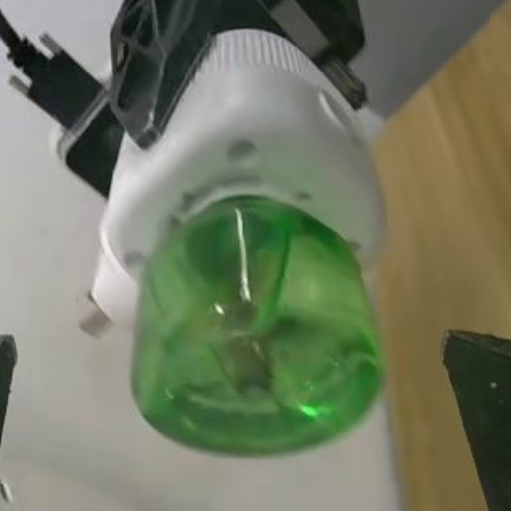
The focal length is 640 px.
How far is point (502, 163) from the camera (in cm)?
46.8
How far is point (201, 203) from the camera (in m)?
0.12
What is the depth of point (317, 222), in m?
0.12
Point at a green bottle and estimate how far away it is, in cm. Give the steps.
Pixel: (222, 383)
Endpoints: (257, 198), (257, 455)
Span in the image = 455 − 198 = 257 px
Actual span ≈ 4.8 cm
Distance = focal length × actual span ÷ span in the image = 640 × 4.8 ÷ 257 = 12.0 cm
